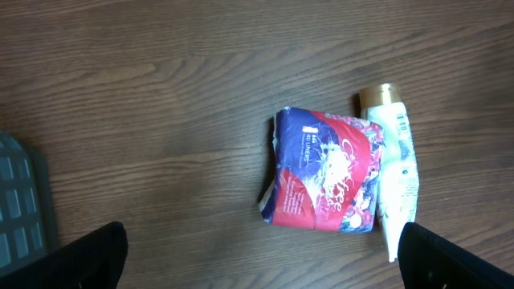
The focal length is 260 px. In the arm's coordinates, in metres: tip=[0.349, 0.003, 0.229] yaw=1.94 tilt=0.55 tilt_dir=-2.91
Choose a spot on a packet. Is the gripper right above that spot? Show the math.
Packet: at (320, 196)
Spot straight below the gripper: (242, 187)
Gap right in the picture ≈ 0.081 m
Gap up in the picture ≈ -0.004 m
Picture right, in the arm's axes = (cos(yaw), sin(yaw)) = (cos(1.94), sin(1.94)) = (-0.361, 0.933)
Picture up, in the arm's axes = (-sin(yaw), cos(yaw)) = (-0.933, -0.361)
Move = gap right × picture right + gap up × picture up = 0.081 × (-0.361, 0.933) + (-0.004) × (-0.933, -0.361) = (-0.026, 0.077) m
Target = tip + move = (0.349, 0.003) + (-0.026, 0.077) = (0.323, 0.080) m
Distance to move = √((-0.026)² + 0.077²) = 0.081 m
Lined up (within 0.02 m)? 0.081 ≥ 0.02, so no
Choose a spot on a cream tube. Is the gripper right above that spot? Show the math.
Cream tube: at (384, 111)
Spot straight below the gripper: (242, 187)
Gap right in the picture ≈ 0.167 m
Gap up in the picture ≈ 0.095 m
Picture right, in the arm's axes = (cos(yaw), sin(yaw)) = (cos(1.94), sin(1.94)) = (-0.361, 0.933)
Picture up, in the arm's axes = (-sin(yaw), cos(yaw)) = (-0.933, -0.361)
Move = gap right × picture right + gap up × picture up = 0.167 × (-0.361, 0.933) + 0.095 × (-0.933, -0.361) = (-0.149, 0.122) m
Target = tip + move = (0.349, 0.003) + (-0.149, 0.122) = (0.200, 0.125) m
Distance to move = √((-0.149)² + 0.122²) = 0.193 m
Lined up (within 0.02 m)? 0.193 ≥ 0.02, so no
